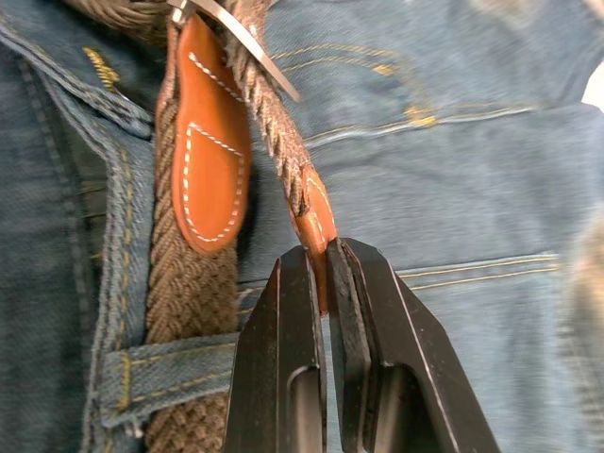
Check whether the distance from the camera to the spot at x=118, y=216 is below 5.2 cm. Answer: No.
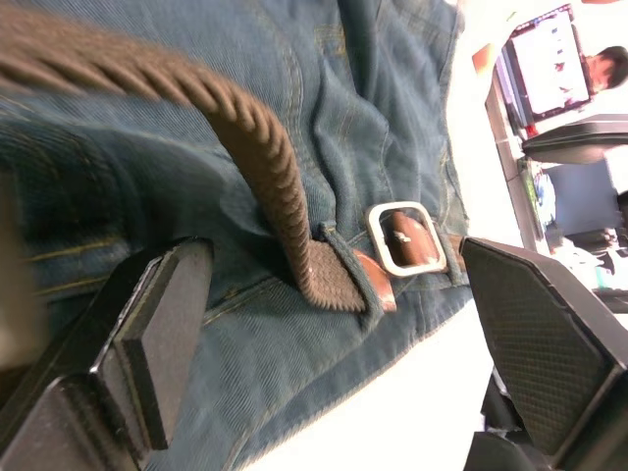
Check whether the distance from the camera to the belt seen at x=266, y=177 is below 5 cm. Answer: No.
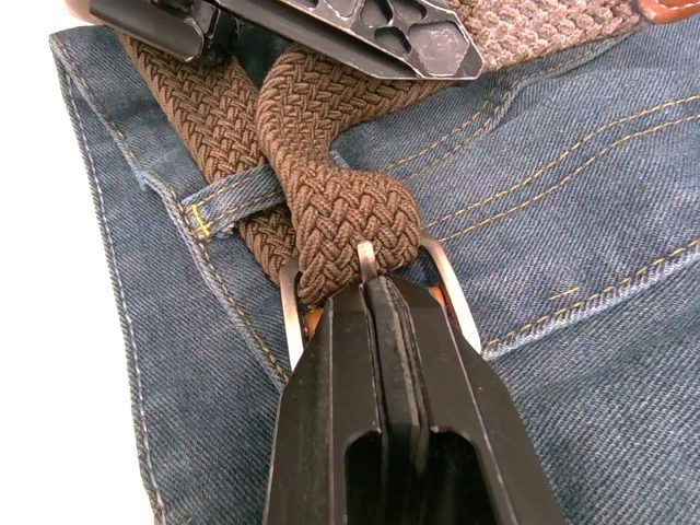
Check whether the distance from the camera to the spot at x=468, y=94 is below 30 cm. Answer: Yes.
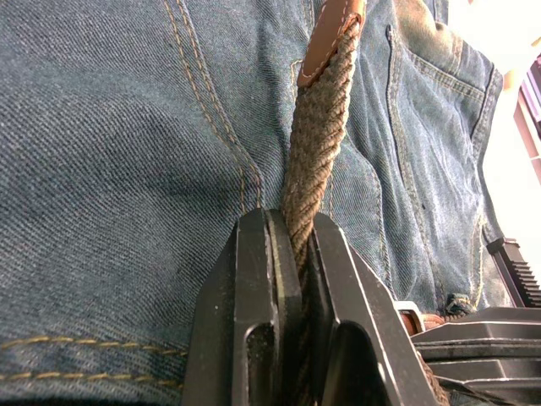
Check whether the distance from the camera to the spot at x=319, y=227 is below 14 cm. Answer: Yes.
